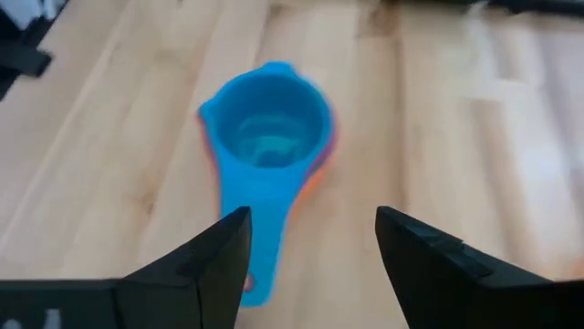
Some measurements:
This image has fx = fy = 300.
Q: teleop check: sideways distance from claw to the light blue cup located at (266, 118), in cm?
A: Something like 2.9 cm to the left.
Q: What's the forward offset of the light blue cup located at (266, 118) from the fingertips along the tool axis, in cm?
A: Close to 11.1 cm.
